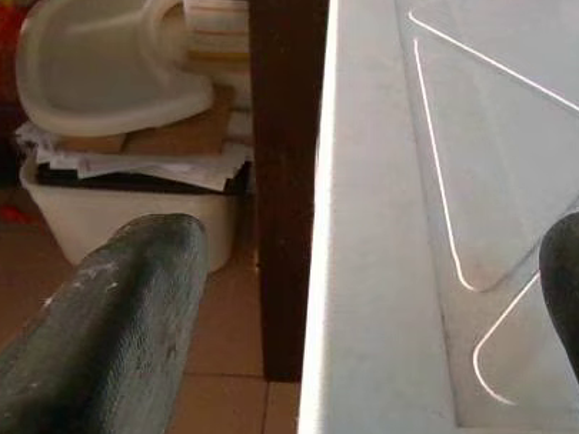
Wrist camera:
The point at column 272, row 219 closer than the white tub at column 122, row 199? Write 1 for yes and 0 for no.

1

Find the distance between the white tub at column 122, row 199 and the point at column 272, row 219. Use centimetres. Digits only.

32.1

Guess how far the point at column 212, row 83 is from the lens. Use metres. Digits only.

0.928

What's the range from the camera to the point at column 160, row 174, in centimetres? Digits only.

85.0

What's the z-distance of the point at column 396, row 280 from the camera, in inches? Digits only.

5.2

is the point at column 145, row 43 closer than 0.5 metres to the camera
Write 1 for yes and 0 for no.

0

